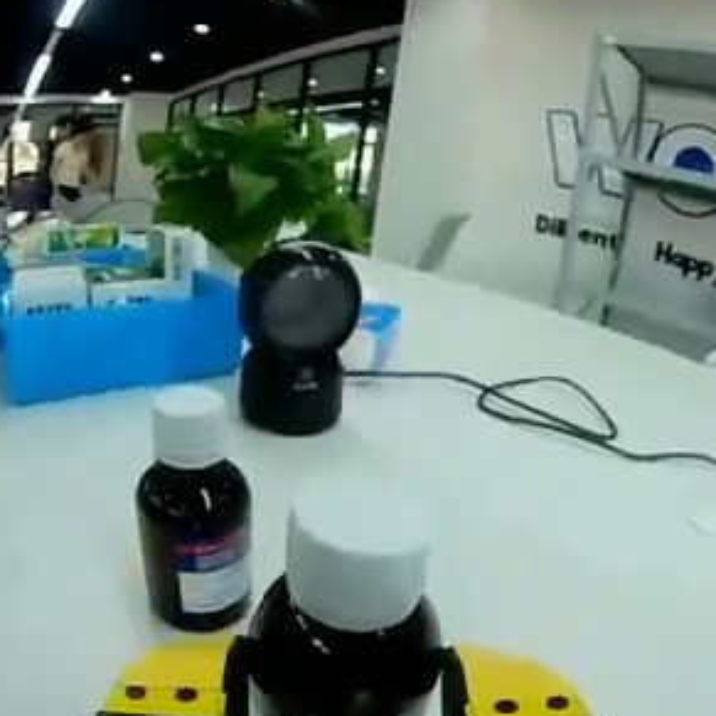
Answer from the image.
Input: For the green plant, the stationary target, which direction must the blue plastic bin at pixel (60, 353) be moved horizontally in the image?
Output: Right
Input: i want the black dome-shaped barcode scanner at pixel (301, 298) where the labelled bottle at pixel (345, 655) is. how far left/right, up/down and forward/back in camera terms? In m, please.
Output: Right by 0.040 m, down by 0.121 m, back by 0.258 m
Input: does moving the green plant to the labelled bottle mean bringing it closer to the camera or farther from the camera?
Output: Closer
